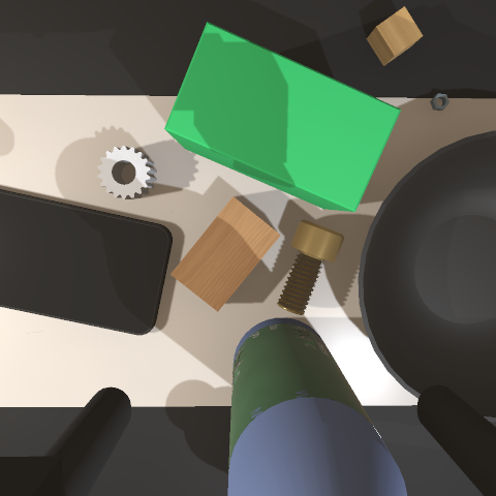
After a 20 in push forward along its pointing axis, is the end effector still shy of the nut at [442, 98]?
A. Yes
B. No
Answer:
B. No
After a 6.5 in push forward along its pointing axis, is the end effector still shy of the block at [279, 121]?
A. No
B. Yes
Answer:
A. No
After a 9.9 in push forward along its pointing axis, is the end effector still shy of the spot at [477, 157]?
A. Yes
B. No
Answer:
B. No
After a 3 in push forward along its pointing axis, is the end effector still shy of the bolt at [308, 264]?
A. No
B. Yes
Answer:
B. Yes
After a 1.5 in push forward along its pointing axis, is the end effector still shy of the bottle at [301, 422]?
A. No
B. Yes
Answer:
A. No
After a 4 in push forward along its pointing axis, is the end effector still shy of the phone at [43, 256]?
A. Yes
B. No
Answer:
A. Yes
